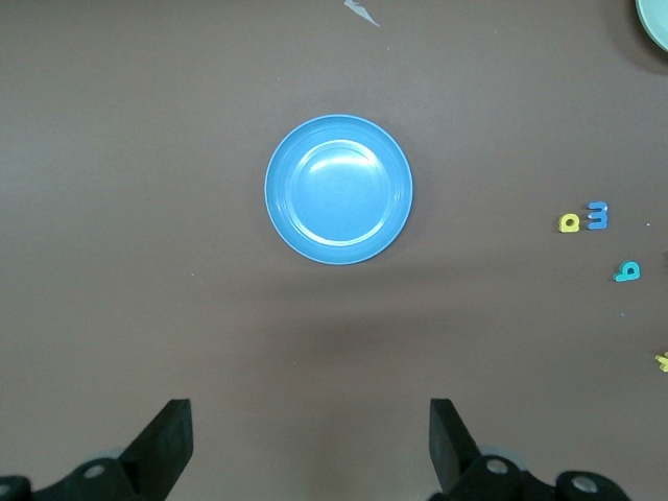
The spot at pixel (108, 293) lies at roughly 610 millimetres from the camera.
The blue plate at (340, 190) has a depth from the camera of 553 millimetres.
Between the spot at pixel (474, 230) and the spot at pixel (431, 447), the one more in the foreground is the spot at pixel (431, 447).
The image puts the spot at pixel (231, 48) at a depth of 539 millimetres.
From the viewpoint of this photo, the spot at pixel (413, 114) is 538 millimetres away.
